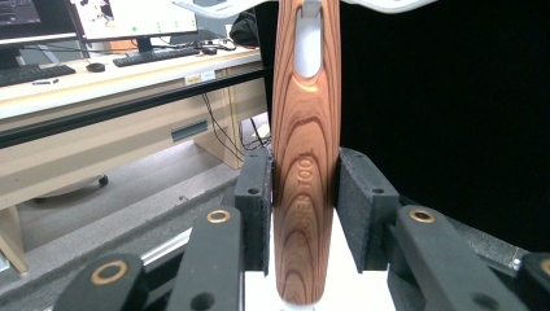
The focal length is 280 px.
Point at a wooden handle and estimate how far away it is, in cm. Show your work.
Pixel: (306, 96)
Endpoints: (274, 150), (338, 153)
Size in pixels = sqrt((338 - 274)^2 + (153 - 150)^2) = 64 px
Actual size ≈ 2.3 cm
Depth = focal length * actual size / size in pixels = 280 * 2.3 / 64 = 10.1 cm
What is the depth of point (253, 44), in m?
1.687
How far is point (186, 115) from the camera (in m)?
1.499
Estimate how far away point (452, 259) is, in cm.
5.6
